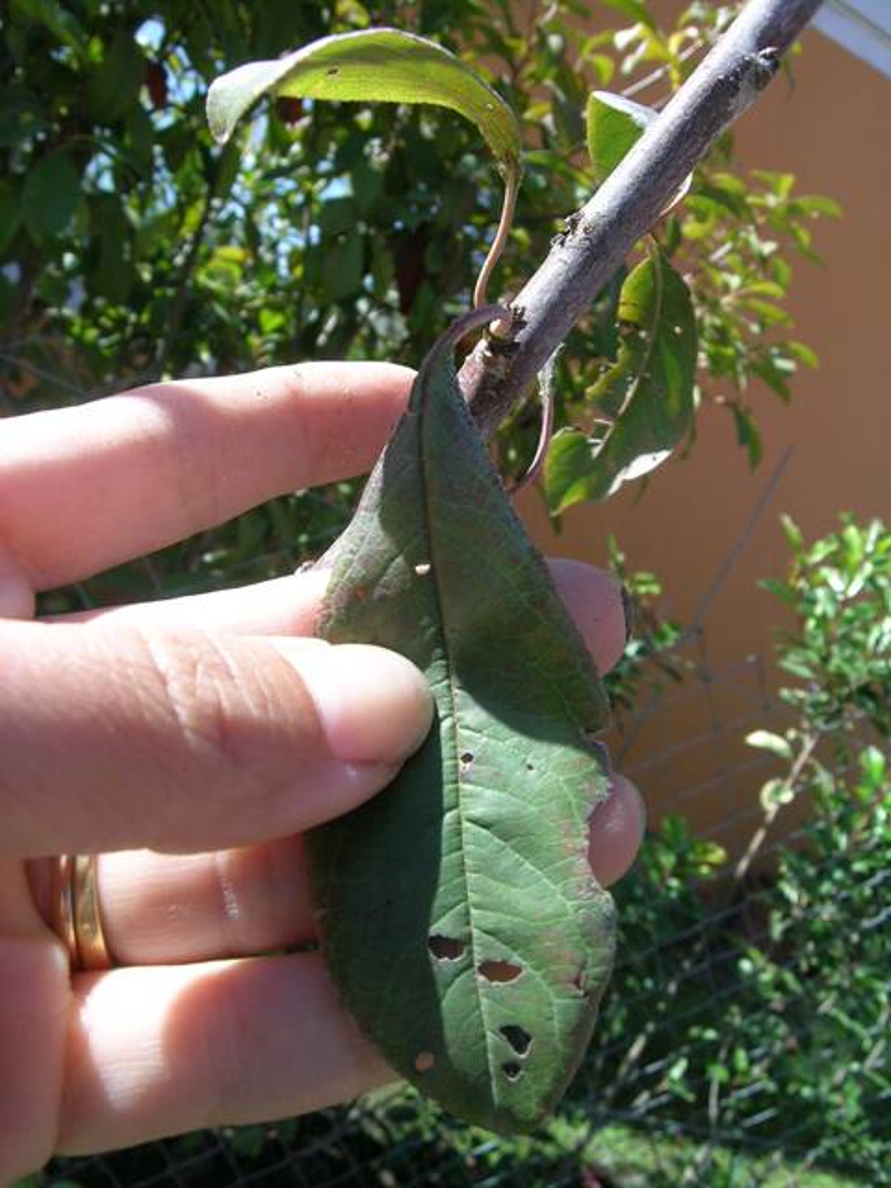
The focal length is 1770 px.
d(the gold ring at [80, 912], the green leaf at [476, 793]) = 3in.
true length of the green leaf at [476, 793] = 3in.
